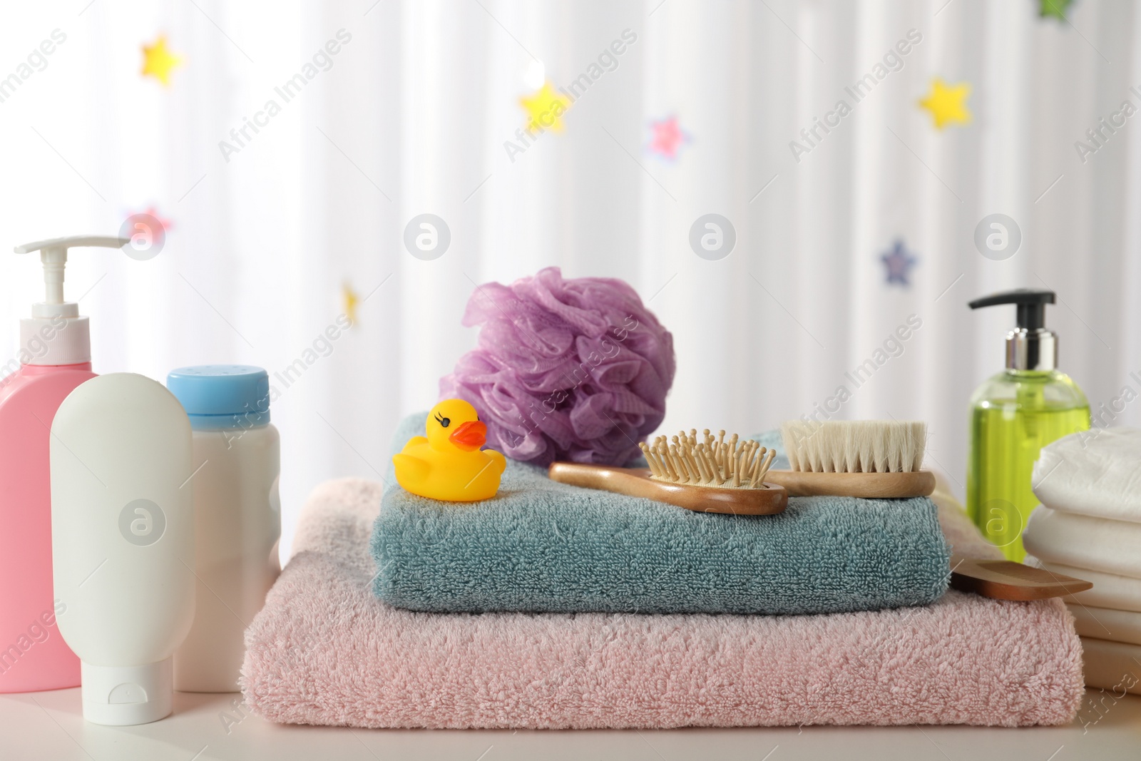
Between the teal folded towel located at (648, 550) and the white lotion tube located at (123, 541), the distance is 9 inches.
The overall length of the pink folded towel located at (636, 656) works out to 14 inches.
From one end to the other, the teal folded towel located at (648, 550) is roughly 10 inches.
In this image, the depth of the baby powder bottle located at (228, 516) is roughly 27 inches.
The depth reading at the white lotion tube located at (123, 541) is 24 inches.
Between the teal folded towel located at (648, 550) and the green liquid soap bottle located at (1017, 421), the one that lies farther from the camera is the green liquid soap bottle.
